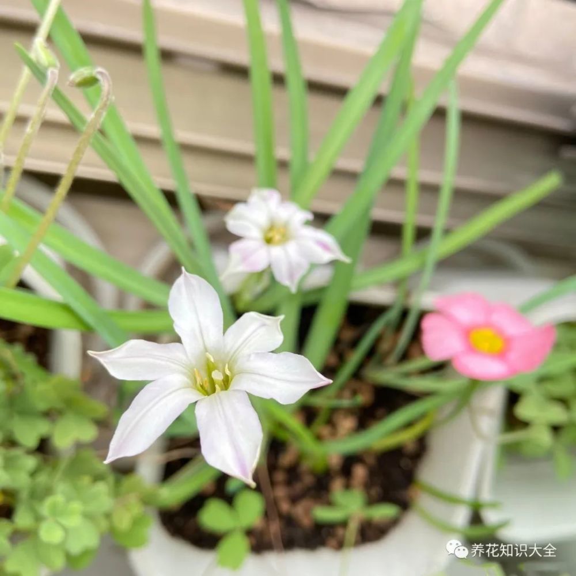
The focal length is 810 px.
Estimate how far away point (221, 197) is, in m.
0.264
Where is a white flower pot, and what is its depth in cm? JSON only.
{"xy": [435, 466], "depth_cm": 24.8}
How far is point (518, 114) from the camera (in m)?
0.251
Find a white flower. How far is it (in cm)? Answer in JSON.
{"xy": [208, 379], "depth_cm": 16.1}
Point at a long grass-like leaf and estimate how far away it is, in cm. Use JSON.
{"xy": [438, 220], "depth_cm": 21.5}
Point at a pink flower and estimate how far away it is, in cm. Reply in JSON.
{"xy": [485, 338], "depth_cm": 20.9}
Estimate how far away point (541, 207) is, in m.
0.282
